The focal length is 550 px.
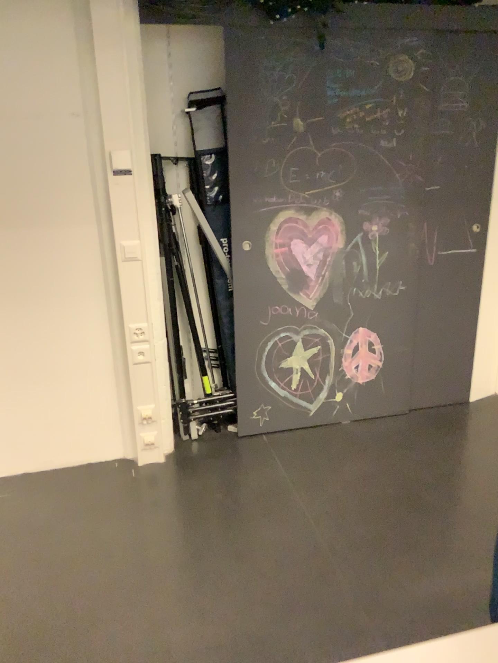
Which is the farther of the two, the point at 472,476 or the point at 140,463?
the point at 140,463

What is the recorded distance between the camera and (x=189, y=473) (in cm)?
268

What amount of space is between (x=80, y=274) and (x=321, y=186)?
123 centimetres

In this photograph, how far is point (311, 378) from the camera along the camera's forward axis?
3.00m

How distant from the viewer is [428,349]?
3.16 m

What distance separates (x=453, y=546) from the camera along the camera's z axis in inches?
83.8

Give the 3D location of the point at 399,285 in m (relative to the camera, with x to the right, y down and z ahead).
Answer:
(0.82, -0.21, 2.96)

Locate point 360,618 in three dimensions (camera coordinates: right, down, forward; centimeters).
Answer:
(38, 99, 183)

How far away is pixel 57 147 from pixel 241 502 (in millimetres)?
1742

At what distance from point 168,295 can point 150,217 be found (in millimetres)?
599

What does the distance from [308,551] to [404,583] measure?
369mm

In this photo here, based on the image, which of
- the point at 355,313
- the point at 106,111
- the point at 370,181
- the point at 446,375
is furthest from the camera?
the point at 446,375

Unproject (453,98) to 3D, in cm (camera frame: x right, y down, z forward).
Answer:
(103, -113, 275)

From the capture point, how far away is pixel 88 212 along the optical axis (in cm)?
246

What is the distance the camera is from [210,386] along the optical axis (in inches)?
123

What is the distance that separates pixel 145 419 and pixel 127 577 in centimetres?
83

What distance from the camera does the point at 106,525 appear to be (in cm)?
232

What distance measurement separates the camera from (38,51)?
7.29 feet

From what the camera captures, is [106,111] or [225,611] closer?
[225,611]

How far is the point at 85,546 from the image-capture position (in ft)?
7.22

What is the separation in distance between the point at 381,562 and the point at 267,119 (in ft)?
6.39

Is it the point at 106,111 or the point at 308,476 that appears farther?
the point at 308,476

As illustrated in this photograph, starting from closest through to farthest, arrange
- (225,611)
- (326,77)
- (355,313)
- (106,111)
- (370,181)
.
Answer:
(225,611) → (106,111) → (326,77) → (370,181) → (355,313)
